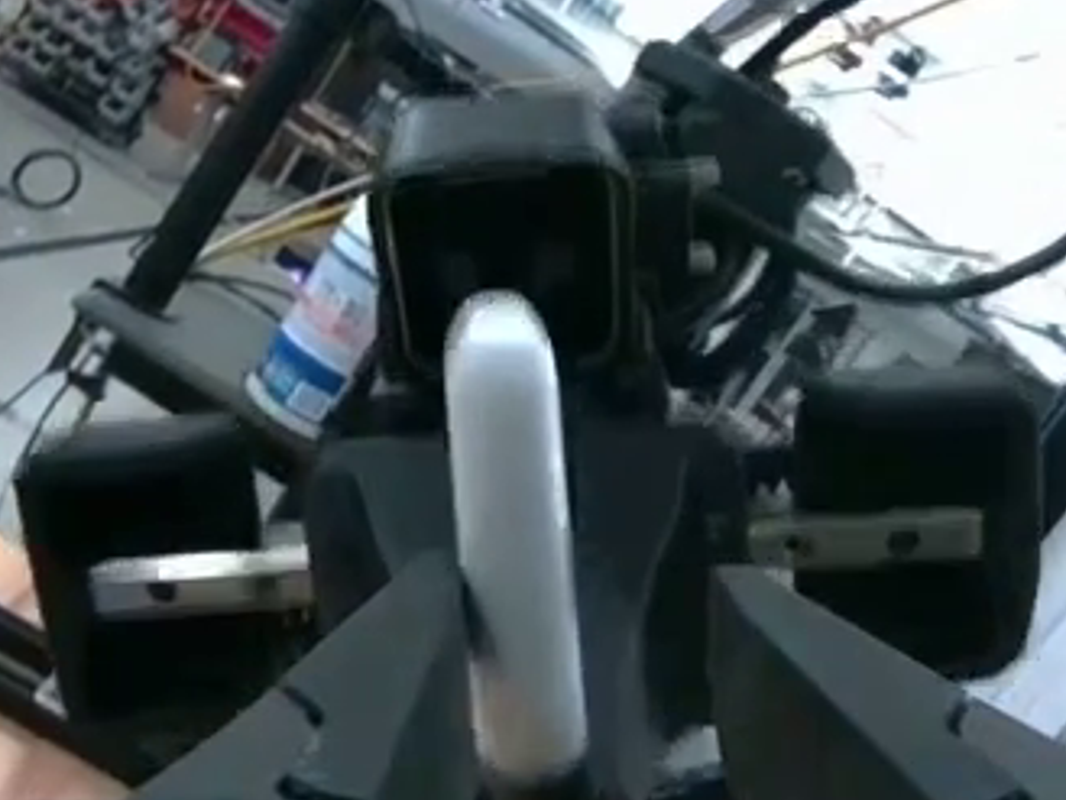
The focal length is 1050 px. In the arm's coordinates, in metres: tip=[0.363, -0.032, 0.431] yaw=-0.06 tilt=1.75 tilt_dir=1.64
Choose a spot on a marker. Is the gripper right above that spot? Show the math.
Marker: pixel (513, 545)
Where the gripper would land: (538, 694)
Error right in the image ≈ -0.011 m
Error up in the image ≈ 0.002 m
Image right, in the arm's axes = (cos(yaw), sin(yaw)) = (cos(-0.06), sin(-0.06)) = (0.998, -0.060)
Image up, in the arm's axes = (-sin(yaw), cos(yaw)) = (0.060, 0.998)
Move = error right × image right + error up × image up = -0.011 × (0.998, -0.060) + 0.002 × (0.060, 0.998) = (-0.011, 0.003) m
Target = tip + move = (0.363, -0.032) + (-0.011, 0.003) = (0.352, -0.029) m
Length of the move = √((-0.011)² + 0.003²) = 0.011 m
Lined up (within 0.02 m)? 0.011 < 0.02, so yes
